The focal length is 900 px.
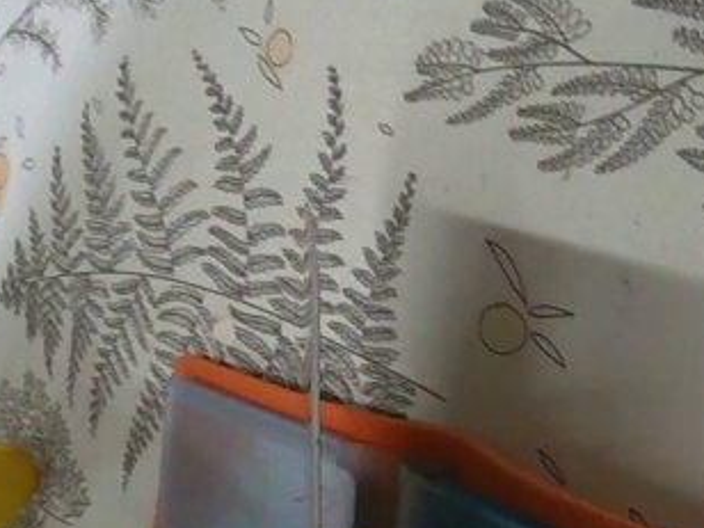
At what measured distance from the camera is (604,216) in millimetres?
126

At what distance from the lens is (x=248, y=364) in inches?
7.05

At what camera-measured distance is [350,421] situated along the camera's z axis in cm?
15.1

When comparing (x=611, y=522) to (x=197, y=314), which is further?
(x=197, y=314)

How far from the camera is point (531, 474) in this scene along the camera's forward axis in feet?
0.435

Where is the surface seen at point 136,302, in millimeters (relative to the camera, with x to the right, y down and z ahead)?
(-51, 9, 208)

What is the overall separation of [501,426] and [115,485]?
0.114 m

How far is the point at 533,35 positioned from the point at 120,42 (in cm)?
11.7

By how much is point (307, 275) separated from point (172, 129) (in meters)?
0.055

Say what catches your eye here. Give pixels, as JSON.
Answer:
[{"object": "credit card", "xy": [316, 380]}]

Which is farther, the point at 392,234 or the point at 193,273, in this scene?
the point at 193,273

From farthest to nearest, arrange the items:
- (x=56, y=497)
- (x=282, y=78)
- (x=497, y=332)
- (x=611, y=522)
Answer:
(x=56, y=497)
(x=282, y=78)
(x=497, y=332)
(x=611, y=522)

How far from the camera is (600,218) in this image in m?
0.127

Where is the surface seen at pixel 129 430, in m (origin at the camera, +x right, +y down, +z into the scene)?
(-0.053, 0.040, 0.209)

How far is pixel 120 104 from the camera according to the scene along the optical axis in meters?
0.214

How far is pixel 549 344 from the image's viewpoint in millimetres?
132

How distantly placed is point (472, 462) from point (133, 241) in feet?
0.350

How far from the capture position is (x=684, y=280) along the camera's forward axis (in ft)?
0.389
